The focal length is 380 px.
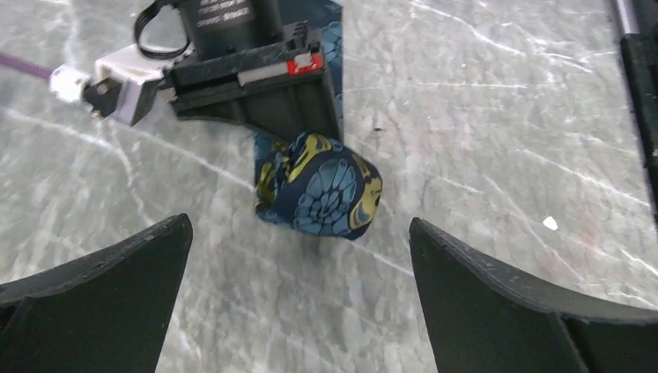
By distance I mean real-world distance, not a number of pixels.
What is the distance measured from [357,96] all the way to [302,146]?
10.3 cm

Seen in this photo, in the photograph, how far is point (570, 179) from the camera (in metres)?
0.288

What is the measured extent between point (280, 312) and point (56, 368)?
7.30 inches

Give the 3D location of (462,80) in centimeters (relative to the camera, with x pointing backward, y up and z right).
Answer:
(-32.0, 8.8, 11.2)

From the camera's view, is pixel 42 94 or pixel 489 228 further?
pixel 42 94

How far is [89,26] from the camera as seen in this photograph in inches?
13.43

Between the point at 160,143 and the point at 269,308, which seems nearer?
the point at 269,308

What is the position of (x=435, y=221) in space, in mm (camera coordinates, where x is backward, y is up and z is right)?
(-274, -25, 76)

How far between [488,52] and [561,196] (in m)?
0.136

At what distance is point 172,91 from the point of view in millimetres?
213

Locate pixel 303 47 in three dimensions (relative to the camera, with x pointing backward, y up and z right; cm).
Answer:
(-21.2, 7.8, -1.4)

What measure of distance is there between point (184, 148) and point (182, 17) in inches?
4.31

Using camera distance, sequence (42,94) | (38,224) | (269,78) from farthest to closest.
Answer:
1. (42,94)
2. (38,224)
3. (269,78)

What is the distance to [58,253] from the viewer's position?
0.858 ft

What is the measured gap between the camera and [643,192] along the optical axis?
28.5 cm

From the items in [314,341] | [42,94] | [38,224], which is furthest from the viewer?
[42,94]

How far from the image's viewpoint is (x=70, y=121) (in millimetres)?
302

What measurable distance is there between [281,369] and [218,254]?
0.281 ft

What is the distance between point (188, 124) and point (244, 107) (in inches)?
3.24

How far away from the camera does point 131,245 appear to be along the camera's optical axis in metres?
0.105

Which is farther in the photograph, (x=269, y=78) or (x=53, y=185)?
(x=53, y=185)

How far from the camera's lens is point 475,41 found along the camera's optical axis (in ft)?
1.103

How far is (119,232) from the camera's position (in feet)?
0.880
